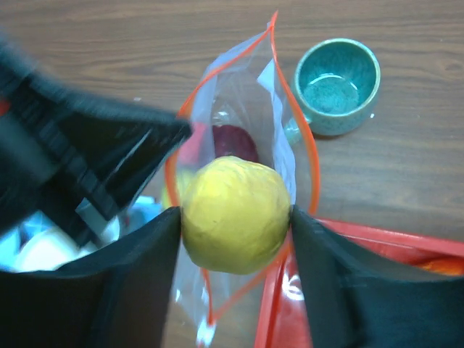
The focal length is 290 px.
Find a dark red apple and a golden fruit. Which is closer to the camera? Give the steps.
Dark red apple: at (233, 141), depth ≈ 32.7 cm
Golden fruit: at (235, 203), depth ≈ 12.2 cm
Compare the depths: 12.2 < 32.7
Closer to the camera: golden fruit
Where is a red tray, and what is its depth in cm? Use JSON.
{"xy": [283, 322], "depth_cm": 38.8}
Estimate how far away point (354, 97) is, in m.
0.38
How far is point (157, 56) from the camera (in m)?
0.46
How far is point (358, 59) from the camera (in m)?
0.35
